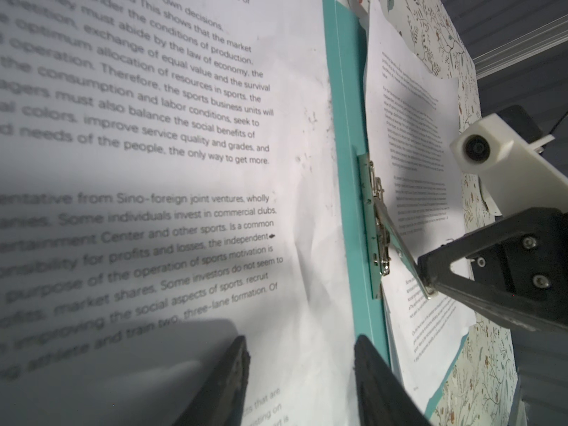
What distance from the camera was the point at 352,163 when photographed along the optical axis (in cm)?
16.1

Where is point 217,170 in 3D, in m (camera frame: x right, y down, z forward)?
(-0.027, -0.016, 0.100)

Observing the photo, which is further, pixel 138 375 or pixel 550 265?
pixel 550 265

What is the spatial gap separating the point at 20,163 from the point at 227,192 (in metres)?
0.057

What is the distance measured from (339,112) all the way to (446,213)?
212mm

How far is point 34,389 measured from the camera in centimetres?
6.4

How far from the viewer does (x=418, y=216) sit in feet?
0.727

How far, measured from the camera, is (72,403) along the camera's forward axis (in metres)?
0.067

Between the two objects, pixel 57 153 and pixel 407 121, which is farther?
pixel 407 121

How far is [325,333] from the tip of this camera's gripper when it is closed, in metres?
0.038

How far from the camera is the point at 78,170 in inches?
2.89

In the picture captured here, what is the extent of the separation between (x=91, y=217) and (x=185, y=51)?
0.067 m

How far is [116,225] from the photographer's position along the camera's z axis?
7.7 centimetres

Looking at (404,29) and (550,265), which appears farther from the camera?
(404,29)

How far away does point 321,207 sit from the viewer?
5.24 inches

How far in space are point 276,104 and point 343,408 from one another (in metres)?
0.157

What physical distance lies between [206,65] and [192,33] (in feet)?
0.039

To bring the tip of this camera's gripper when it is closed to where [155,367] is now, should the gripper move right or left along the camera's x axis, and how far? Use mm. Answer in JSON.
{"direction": "left", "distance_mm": 47}

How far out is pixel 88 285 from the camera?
0.072m

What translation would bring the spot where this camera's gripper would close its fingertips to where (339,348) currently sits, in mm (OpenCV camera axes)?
(26, 20, 38)

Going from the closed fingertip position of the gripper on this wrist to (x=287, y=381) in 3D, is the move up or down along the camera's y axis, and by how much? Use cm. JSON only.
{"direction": "down", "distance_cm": 2.1}

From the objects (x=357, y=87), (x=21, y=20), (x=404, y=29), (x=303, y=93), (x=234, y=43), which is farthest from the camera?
(x=404, y=29)

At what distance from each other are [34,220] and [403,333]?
0.214 m

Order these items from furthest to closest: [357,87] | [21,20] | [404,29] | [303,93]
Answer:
[404,29] → [357,87] → [303,93] → [21,20]

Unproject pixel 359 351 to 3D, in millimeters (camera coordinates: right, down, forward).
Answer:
(28, 47, 85)

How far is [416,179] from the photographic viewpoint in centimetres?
23.0

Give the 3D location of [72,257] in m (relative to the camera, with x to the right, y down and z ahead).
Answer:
(-0.058, 0.011, 0.071)
